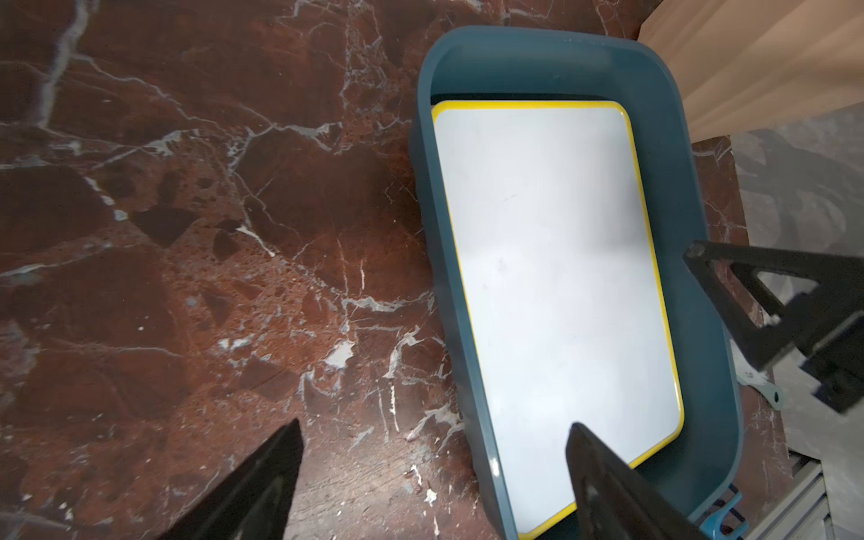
[INFO] up/down move to align with the shallow teal plastic storage box at (484, 60) (tool frame) (cm): up 11.3
[INFO] the shallow teal plastic storage box at (484, 60) side relative to gripper (left/right): right
[INFO] range to the shallow teal plastic storage box at (484, 60) (cm): 20.9
